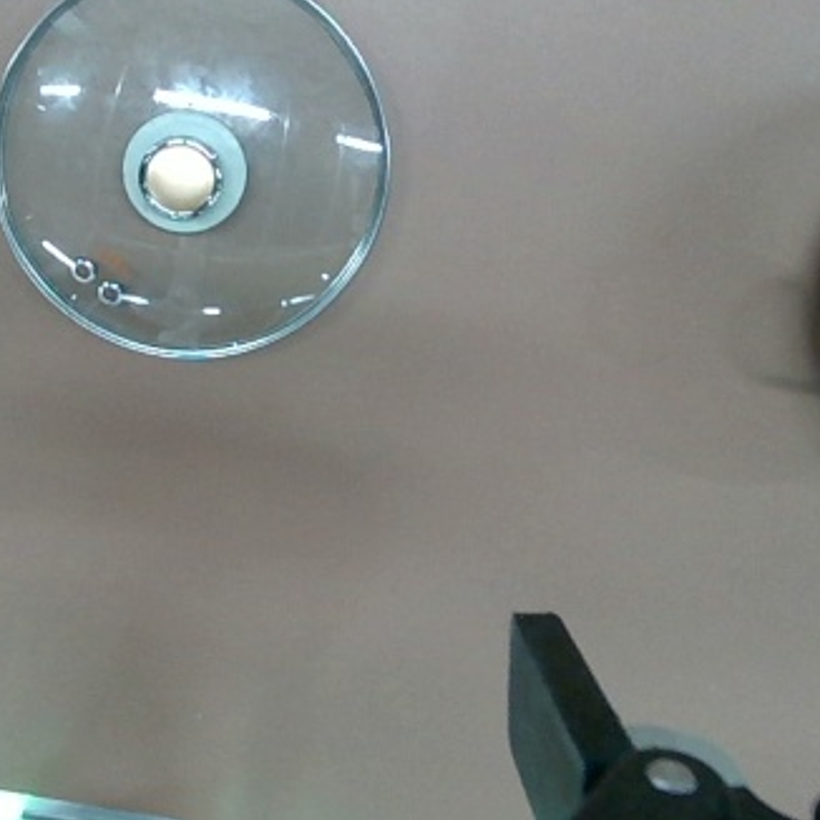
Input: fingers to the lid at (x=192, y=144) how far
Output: 399 mm
